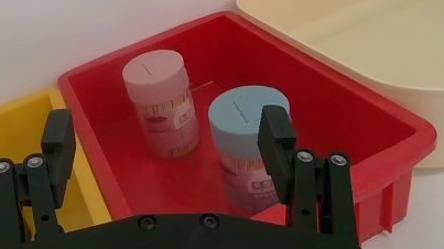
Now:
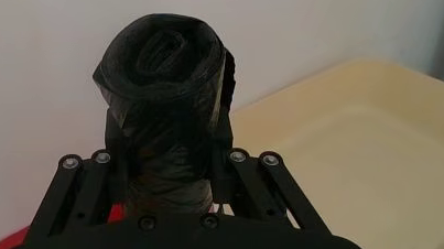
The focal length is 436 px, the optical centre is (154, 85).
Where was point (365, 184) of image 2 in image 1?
out of view
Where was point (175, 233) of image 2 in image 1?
on the gripper
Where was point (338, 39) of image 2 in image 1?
out of view
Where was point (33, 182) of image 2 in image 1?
[105, 7]
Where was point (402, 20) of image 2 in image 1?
out of view
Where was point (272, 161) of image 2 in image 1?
on the gripper
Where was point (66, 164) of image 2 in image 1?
on the gripper
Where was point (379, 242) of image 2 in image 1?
out of view
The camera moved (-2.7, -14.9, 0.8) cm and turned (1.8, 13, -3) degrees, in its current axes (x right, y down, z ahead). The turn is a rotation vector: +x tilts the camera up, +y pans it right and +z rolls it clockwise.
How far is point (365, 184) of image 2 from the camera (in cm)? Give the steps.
Match in image 1: out of view, so can't triangulate
Depth by eye ≈ 52.1 cm
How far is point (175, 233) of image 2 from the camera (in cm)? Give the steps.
Match in image 1: it moves with the camera, so can't triangulate
Depth by eye ≈ 11.3 cm
